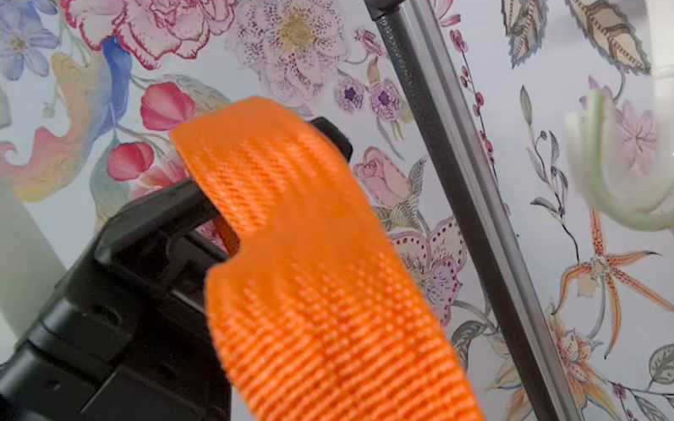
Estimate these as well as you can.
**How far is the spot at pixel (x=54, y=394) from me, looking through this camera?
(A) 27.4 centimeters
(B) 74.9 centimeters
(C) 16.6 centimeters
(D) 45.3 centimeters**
(C)

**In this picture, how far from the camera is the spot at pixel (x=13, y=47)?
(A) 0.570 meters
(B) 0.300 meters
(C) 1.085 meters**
(A)

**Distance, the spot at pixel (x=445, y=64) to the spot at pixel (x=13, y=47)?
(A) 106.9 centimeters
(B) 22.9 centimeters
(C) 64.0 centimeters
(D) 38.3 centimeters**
(D)

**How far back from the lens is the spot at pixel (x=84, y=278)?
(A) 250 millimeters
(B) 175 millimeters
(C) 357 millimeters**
(B)

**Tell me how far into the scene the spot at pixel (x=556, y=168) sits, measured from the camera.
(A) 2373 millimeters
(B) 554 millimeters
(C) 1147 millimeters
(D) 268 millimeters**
(B)

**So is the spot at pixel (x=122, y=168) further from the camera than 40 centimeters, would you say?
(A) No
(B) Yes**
(B)

